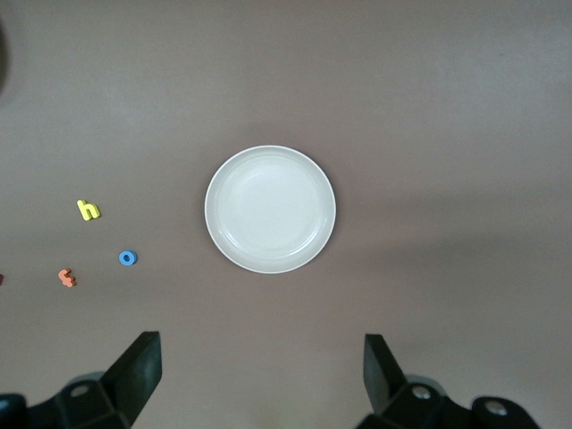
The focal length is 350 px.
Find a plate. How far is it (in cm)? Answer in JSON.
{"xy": [271, 200], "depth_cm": 53.9}
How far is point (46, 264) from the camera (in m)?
0.57
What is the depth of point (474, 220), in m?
0.55
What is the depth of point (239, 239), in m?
0.55
